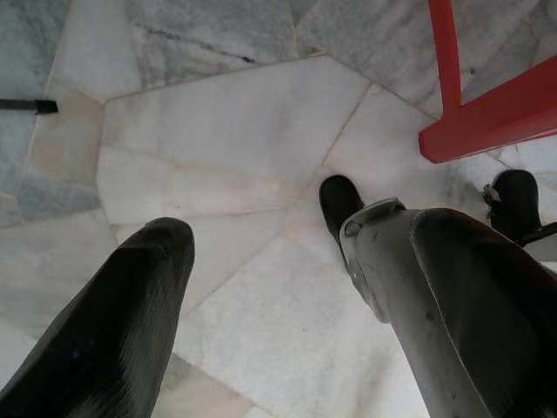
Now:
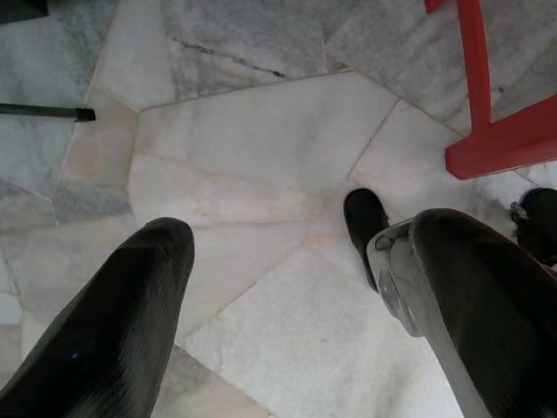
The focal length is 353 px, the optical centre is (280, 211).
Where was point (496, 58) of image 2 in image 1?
[467, 39]
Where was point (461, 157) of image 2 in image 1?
[435, 140]
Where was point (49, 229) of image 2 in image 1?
[15, 228]
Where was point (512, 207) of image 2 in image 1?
[485, 190]
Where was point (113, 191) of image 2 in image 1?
[81, 186]
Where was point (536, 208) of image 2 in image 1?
[508, 190]
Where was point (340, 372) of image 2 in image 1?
[322, 359]
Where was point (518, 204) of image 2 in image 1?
[491, 186]
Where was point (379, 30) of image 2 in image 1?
[349, 12]
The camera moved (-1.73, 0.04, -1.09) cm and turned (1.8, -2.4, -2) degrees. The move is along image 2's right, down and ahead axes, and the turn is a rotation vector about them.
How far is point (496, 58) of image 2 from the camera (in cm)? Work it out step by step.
In image 1: (467, 39)
Lens distortion: small
With the camera's turn undone = (467, 39) rotated by (-1.8, 2.4, 2) degrees = (489, 56)
Disparity in x = 489 - 496 = -7 px, too small to triangulate
Depth by eye ≈ 57.8 cm
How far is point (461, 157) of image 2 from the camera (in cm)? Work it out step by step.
In image 1: (435, 140)
Lens distortion: small
With the camera's turn undone = (435, 140) rotated by (-1.8, 2.4, 2) degrees = (454, 156)
Disparity in x = 454 - 461 = -7 px, too small to triangulate
Depth by eye ≈ 55.0 cm
